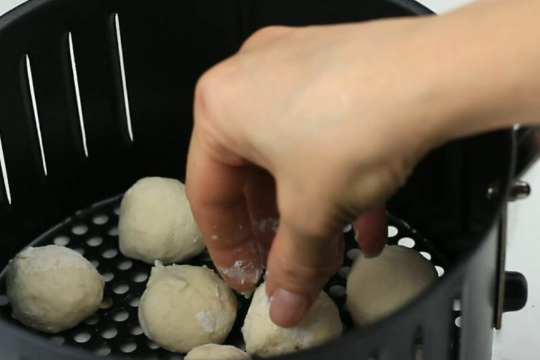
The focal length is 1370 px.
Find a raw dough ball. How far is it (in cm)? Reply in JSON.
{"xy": [293, 336], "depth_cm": 50.5}
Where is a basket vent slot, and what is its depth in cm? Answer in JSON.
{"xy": [122, 76], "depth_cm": 59.5}
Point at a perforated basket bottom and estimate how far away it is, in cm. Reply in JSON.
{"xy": [135, 277], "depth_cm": 57.6}
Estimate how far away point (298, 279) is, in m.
0.441
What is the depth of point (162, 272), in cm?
54.7
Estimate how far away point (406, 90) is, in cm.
38.9
